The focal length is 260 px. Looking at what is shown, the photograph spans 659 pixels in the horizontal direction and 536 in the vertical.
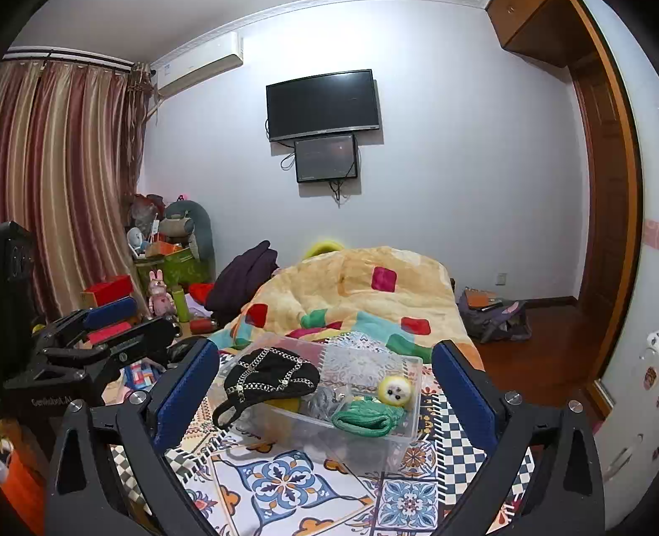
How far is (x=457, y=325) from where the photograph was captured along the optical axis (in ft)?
2.237

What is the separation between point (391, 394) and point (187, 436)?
291 mm

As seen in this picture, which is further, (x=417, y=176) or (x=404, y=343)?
(x=417, y=176)

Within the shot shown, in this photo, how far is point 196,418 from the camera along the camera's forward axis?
0.294 meters

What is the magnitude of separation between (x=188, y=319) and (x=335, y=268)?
774mm

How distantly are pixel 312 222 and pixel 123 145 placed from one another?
5.876 feet

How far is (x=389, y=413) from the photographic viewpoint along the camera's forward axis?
9.08 inches

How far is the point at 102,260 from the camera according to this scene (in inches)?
53.03

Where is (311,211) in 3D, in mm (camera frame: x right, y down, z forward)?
(-122, -384, 1721)

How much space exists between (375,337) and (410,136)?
138.7 centimetres

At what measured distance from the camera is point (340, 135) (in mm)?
1470

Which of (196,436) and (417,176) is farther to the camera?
(417,176)

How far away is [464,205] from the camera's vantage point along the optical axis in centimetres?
151.5

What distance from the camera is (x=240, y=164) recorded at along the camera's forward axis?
170.0 centimetres

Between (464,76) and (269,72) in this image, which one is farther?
(269,72)

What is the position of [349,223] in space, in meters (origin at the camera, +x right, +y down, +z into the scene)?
(0.132, -0.294, 1.702)

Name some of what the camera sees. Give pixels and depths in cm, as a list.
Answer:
- patterned bedspread (285, 485): 20.6 cm
- yellow plush ball (394, 390): 32.4 cm

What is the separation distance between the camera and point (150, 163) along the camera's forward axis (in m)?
1.814
